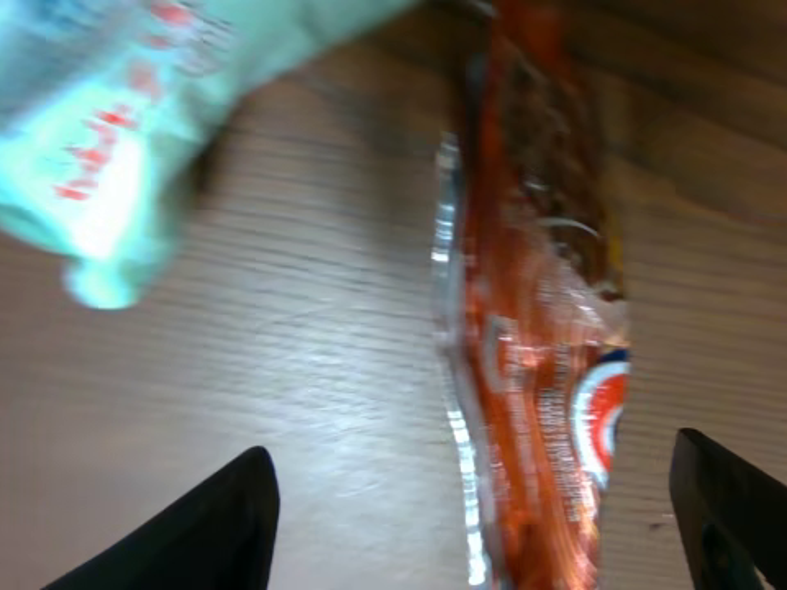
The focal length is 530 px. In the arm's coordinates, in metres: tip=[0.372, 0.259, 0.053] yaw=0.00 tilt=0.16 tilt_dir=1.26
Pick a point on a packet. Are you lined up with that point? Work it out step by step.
Packet: at (533, 335)
Going straight down, the gripper lands at: (451, 354)
Gap right in the picture ≈ 0.017 m
Gap up in the picture ≈ 0.020 m
Picture right, in the arm's axes = (cos(yaw), sin(yaw)) = (cos(0.00), sin(0.00)) = (1.000, 0.000)
Picture up, in the arm's axes = (-sin(yaw), cos(yaw)) = (0.000, 1.000)
Move = gap right · picture right + gap up · picture up = 0.017 · (1.000, 0.000) + 0.020 · (0.000, 1.000) = (0.017, 0.020) m
Target = tip + move = (0.372, 0.259) + (0.017, 0.020) = (0.389, 0.279) m
Length of the move = √(0.017² + 0.020²) = 0.026 m
Lined up (within 0.02 m)? 0.026 ≥ 0.02, so no
